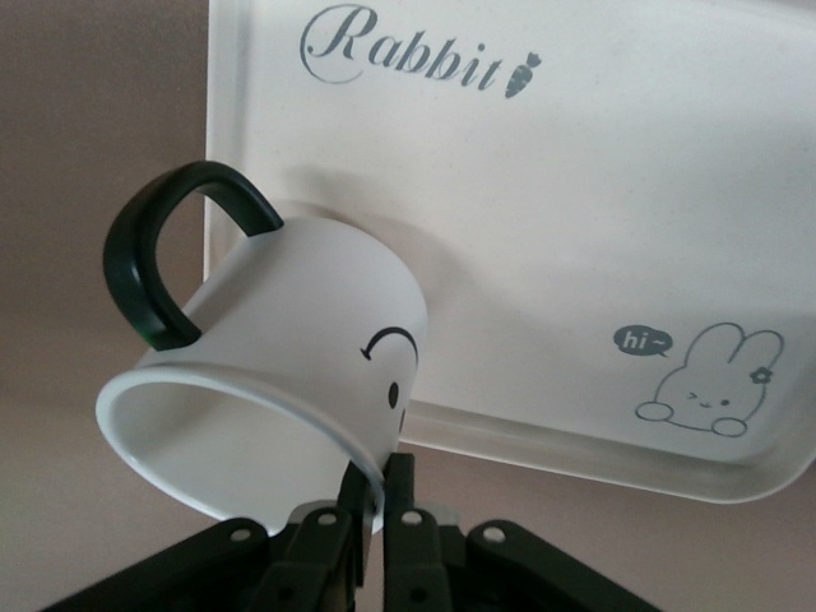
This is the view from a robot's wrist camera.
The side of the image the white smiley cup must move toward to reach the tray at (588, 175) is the right.
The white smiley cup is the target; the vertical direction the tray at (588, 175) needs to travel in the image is down.
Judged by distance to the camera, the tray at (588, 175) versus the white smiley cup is farther.
